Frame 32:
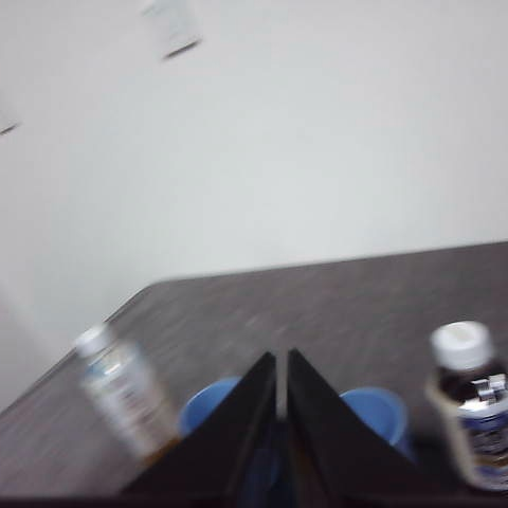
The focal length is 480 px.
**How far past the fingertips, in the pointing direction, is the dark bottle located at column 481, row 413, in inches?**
5.4 inches

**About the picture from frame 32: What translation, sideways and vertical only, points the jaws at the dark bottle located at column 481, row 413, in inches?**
4.9 inches to the right and 5.1 inches down

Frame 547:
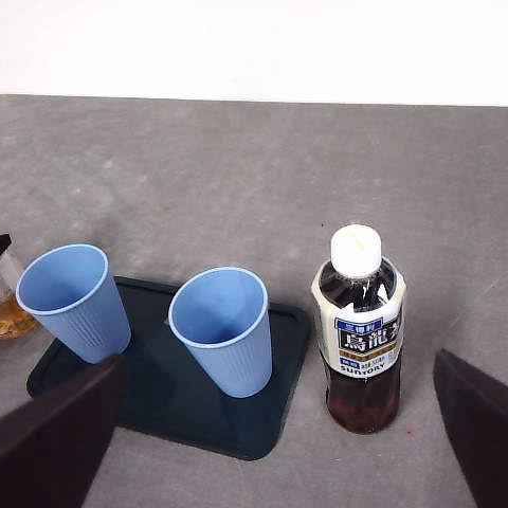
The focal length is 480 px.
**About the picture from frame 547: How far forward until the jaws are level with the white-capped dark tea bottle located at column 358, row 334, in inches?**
6.3 inches

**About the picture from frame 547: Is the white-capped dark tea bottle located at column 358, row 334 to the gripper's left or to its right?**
Right

